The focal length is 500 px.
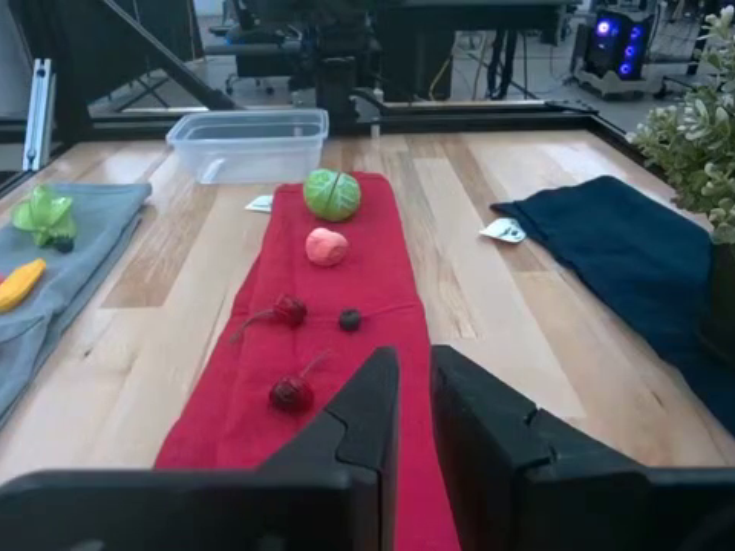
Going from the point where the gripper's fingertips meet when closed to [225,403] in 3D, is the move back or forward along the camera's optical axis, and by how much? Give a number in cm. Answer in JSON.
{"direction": "forward", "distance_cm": 16.0}

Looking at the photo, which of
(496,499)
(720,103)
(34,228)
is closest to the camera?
(496,499)

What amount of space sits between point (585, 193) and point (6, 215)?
57.6 cm

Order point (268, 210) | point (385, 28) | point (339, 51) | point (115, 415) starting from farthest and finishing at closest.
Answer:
point (385, 28), point (339, 51), point (268, 210), point (115, 415)

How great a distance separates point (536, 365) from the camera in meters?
0.303

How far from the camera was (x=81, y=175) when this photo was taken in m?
0.581

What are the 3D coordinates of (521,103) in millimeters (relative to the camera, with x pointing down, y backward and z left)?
(-270, -779, -241)

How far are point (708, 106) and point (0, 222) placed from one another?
0.571m

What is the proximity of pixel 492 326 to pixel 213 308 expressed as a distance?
7.70 inches

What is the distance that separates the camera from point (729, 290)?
0.912 feet

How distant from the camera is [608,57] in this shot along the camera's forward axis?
4075 mm

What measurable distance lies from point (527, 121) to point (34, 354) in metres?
0.661

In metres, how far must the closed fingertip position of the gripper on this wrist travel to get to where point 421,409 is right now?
0.162

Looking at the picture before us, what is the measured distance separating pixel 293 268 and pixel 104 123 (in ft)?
1.641

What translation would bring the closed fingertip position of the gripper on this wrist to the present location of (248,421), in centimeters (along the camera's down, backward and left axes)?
(5.6, -14.5, 7.1)

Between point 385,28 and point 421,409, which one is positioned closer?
point 421,409

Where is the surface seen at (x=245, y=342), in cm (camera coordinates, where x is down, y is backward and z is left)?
(4.1, -30.8, 7.6)

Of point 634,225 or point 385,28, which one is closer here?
point 634,225

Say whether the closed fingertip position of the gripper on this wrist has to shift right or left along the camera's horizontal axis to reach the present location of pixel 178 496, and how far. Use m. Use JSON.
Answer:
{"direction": "left", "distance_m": 0.024}

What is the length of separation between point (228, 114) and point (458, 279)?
1.297ft

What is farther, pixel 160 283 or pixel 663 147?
pixel 160 283

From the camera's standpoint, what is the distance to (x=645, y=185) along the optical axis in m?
0.538

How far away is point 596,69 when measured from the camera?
4.203m

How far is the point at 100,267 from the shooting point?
402mm

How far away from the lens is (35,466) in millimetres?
243

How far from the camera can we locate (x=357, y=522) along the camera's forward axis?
4.2cm

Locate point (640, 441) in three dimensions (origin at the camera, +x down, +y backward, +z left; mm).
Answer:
(86, -254, -141)
